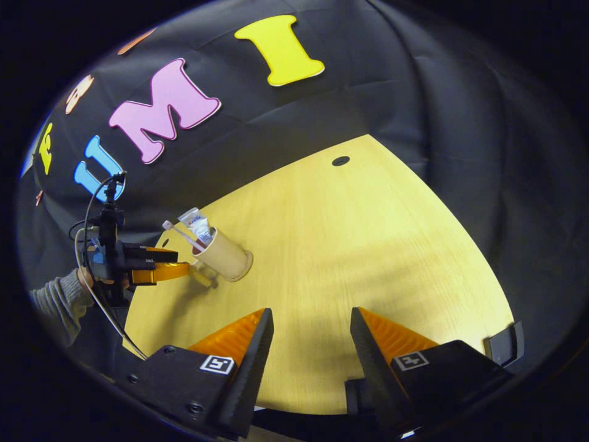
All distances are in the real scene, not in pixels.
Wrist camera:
> If I drew a straight line from pixel column 365, row 296 to pixel column 259, row 295, how long would it be? Tell me briefly.
roughly 0.180m
> What depth does the camera see pixel column 193, row 215 at? Tell me briefly.
I'd say 0.328m.
> Camera-to-pixel column 319, row 288 range? Tell me briefly.
Pixel column 319, row 288 sits about 0.270m away.
> distance camera pixel column 342, row 164
Tell me briefly.
0.493m.
> Distance of pixel column 365, row 296 from camera < 0.5m? (Y/N)
Y
> I'm trying to figure out if pixel column 327, row 235 or pixel column 266, row 326 is closer to the camera. Which? Tell me briefly.
I'd say pixel column 266, row 326.
